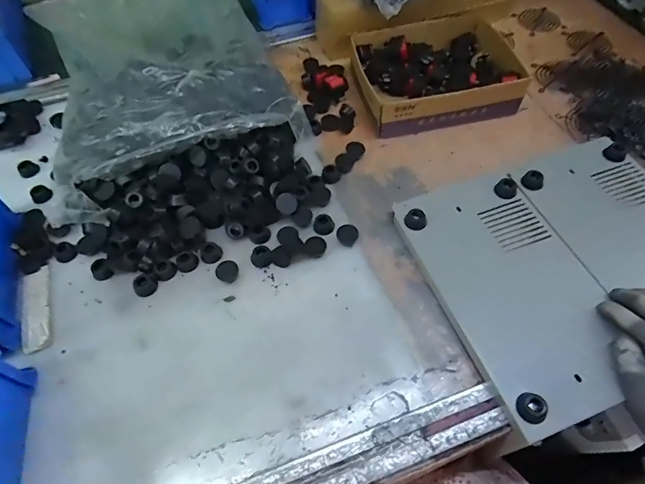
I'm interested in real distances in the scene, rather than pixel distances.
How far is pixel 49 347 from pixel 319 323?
277mm

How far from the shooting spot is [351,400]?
1.280 feet

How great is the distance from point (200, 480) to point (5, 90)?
2.129 feet

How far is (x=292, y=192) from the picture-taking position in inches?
19.24

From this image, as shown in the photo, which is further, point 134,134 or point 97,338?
point 134,134

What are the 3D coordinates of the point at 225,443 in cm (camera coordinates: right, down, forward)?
(-8.8, 18.2, 37.8)

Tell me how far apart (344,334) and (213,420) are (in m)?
0.148

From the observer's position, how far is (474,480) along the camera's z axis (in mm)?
439

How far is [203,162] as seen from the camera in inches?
19.32

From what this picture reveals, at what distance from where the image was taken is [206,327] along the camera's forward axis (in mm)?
435

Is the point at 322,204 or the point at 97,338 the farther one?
the point at 322,204

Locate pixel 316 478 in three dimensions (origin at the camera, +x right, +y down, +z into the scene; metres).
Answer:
(-0.005, 0.202, 0.356)

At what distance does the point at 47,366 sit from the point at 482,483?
46.4cm

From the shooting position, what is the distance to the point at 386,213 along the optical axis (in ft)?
1.629

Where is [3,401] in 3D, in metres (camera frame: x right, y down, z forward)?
(-0.276, 0.138, 0.363)

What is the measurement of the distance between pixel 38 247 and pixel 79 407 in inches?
8.04

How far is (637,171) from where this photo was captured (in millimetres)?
498

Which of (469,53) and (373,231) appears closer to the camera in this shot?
(373,231)

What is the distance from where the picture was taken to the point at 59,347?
42.9 centimetres

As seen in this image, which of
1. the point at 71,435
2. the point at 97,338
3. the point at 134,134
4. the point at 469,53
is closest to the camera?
the point at 71,435

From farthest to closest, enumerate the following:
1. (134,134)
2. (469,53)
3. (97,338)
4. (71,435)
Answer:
(469,53)
(134,134)
(97,338)
(71,435)

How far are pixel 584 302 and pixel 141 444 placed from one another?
1.509 feet

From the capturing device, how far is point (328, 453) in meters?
0.366
